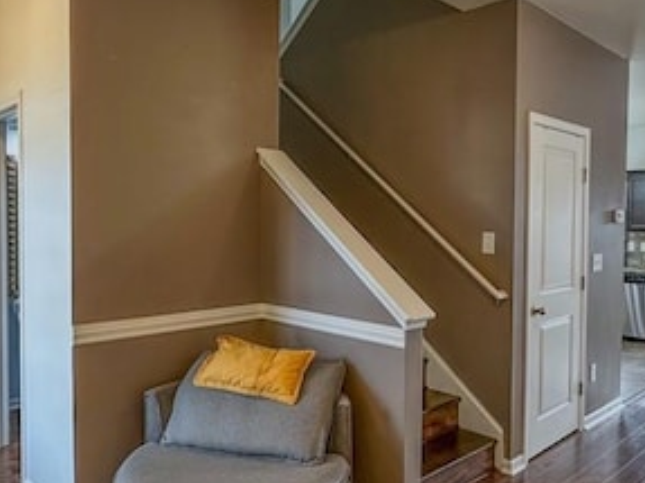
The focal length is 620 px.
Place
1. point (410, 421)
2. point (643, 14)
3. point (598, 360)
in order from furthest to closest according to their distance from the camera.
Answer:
point (598, 360) → point (643, 14) → point (410, 421)

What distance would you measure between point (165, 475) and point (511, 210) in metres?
2.26

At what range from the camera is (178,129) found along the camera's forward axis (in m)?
3.06

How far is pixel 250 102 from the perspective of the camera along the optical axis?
3347 millimetres

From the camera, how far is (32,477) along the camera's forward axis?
316 cm

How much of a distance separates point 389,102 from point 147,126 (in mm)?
1768

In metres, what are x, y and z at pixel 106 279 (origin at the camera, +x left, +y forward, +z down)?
(0.96, 2.84, 0.17)

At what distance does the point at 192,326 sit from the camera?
3136mm

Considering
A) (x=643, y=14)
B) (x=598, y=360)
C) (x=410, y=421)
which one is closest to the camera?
(x=410, y=421)

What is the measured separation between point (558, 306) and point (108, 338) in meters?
2.65

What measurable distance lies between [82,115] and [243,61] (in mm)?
944

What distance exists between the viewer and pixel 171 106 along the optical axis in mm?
3029

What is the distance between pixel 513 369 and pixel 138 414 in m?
2.03

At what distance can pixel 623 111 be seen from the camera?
4561 millimetres

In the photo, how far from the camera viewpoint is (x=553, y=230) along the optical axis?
379 centimetres

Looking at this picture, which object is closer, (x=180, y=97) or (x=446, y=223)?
(x=180, y=97)

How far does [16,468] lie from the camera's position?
11.8 ft

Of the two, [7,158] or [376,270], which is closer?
[376,270]

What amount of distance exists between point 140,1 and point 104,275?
1.27 meters

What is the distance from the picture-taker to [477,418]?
3683 mm

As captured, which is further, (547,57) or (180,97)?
(547,57)

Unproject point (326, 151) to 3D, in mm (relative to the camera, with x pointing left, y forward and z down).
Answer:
(-42, 4547, -654)

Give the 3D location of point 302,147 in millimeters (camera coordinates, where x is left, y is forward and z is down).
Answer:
(144, 4763, -718)
